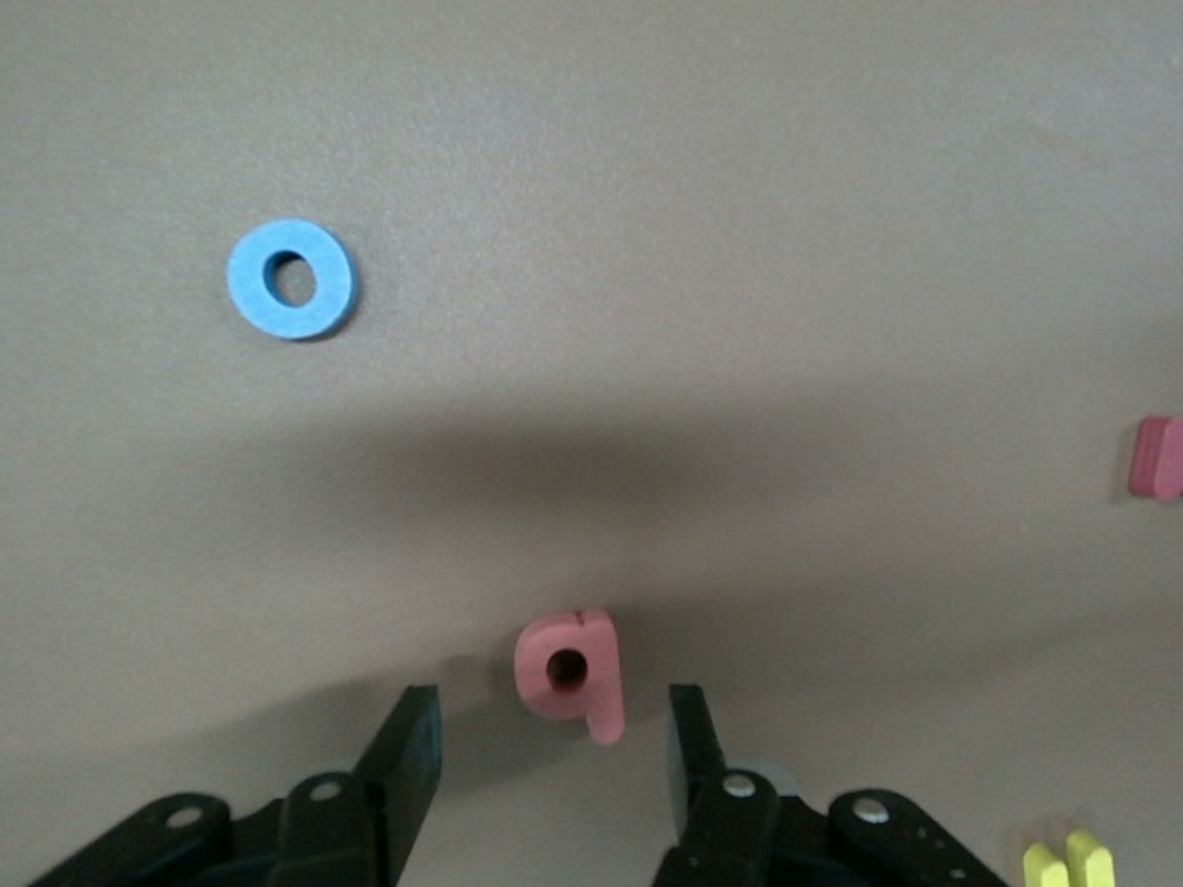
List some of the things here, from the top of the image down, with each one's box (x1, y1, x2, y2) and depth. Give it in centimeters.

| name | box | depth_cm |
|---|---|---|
| blue foam ring | [227, 218, 357, 340] | 14.9 |
| pink foam letter | [514, 610, 625, 745] | 18.0 |

